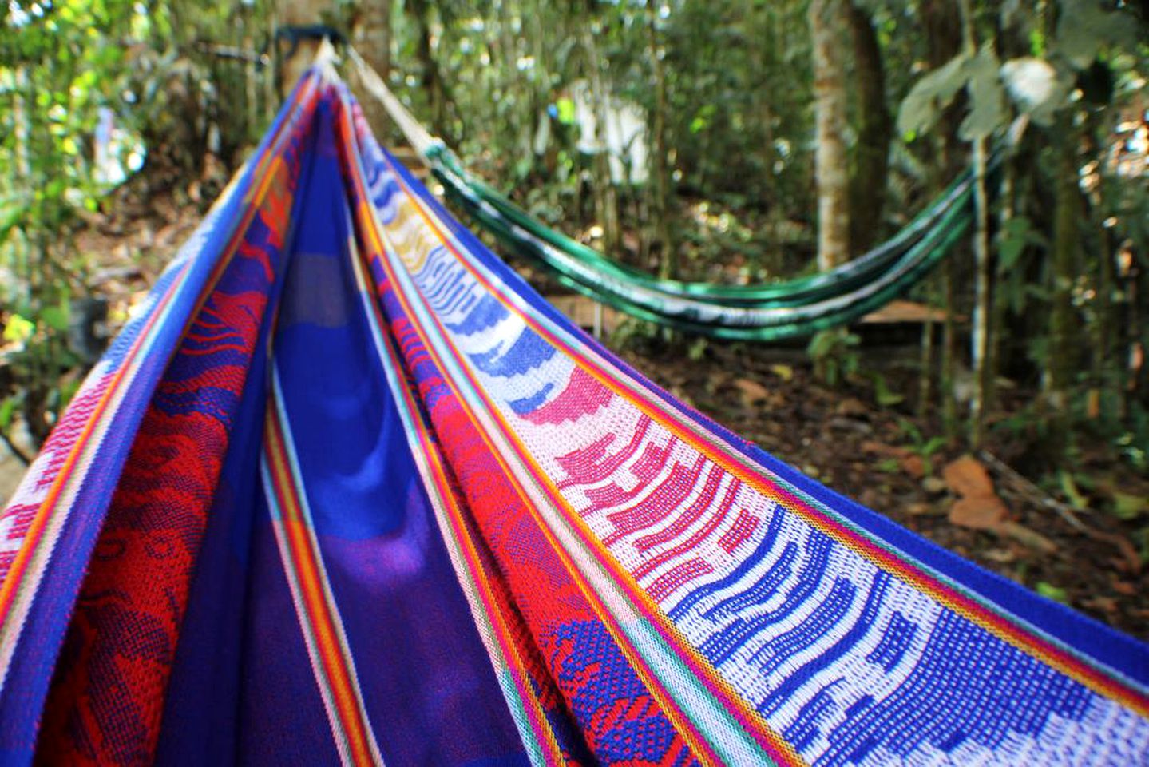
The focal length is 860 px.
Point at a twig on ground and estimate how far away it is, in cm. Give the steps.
Position in the image: (1036, 491)
Endpoints: (978, 451), (1091, 531)
Apparent size = sqrt((1091 - 978)^2 + (531 - 451)^2) = 138 px
Actual size ≈ 38.6 cm
Distance = focal length * actual size / apparent size = 860 * 38.6 / 138 = 240.6 cm
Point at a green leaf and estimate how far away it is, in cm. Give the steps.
Position in the image: (932, 97)
Endpoints: (900, 133), (966, 55)
Apparent size = sqrt((966 - 900)^2 + (133 - 55)^2) = 102 px
Actual size ≈ 19.9 cm
Distance = focal length * actual size / apparent size = 860 * 19.9 / 102 = 167.8 cm
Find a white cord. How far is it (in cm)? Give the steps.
Position in the image: (393, 106)
Endpoints: (347, 46), (429, 149)
Apparent size = sqrt((429 - 347)^2 + (149 - 46)^2) = 132 px
Actual size ≈ 34.3 cm
Distance = focal length * actual size / apparent size = 860 * 34.3 / 132 = 223.5 cm
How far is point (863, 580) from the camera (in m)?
0.940
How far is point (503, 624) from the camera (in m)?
1.063
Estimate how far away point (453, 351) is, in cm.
147.2
